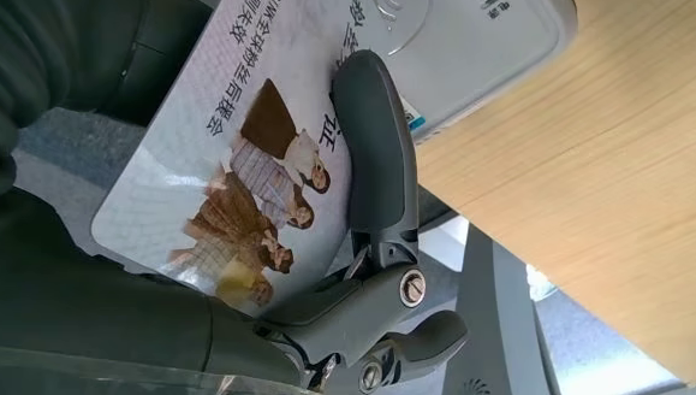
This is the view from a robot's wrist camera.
How far back from the lens is the white reader at (433, 5)? I need it in m. No need to be exact. Just the number. 0.14
Please tell me the depth of pixel (486, 263) as seen from the camera. I need it in m. No need to be exact. Just the number. 1.37
What's the camera depth reading for pixel (626, 65)? I need it in m. No need to be exact. Just the number. 0.19
Of the two, pixel (602, 282) and pixel (650, 335), which one is farther back? pixel (650, 335)
Quick one: depth of pixel (546, 55)? I need it in m. No need to be exact. Just the number. 0.15
How distant is pixel (650, 335) from the white reader at (433, 5)? I need it in m. No need to be exact. Just the number. 0.36
Pixel (555, 81) — depth? I need it in m. No need to be exact. Just the number. 0.19
